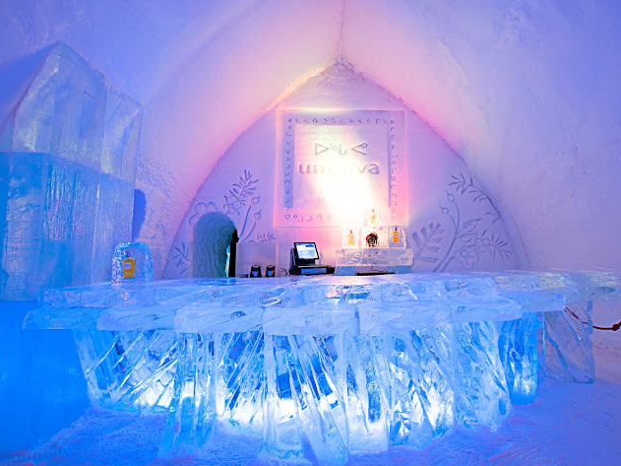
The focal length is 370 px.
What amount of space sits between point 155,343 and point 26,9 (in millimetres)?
1555

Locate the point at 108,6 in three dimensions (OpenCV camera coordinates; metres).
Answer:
(-1.02, -1.15, 1.89)

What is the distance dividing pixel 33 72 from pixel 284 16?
2430 mm

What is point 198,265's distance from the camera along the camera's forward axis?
15.4 ft

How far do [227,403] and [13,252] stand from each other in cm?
119

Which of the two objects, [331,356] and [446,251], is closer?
[331,356]

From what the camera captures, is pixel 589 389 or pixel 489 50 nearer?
pixel 589 389

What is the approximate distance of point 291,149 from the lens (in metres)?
4.65

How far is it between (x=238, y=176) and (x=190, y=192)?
23.9 inches

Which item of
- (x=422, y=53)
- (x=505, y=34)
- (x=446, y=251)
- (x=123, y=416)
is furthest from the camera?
(x=446, y=251)

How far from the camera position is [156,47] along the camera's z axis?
8.19 ft

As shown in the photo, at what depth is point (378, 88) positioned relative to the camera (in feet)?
15.6

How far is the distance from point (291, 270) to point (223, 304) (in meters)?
2.59

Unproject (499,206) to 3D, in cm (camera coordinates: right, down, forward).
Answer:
(231, -33, 447)

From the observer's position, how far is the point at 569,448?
5.25 feet

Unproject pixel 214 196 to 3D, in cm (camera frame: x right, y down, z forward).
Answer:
(-119, -45, 458)

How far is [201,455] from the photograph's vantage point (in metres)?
1.54

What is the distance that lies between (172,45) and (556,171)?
11.2 ft

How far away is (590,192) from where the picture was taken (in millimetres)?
3091

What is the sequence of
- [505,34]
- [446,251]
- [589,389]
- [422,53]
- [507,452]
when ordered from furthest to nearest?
1. [446,251]
2. [422,53]
3. [505,34]
4. [589,389]
5. [507,452]

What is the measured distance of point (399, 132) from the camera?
15.4 feet

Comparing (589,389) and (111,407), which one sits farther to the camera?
(589,389)

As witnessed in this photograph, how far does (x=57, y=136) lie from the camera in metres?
1.80
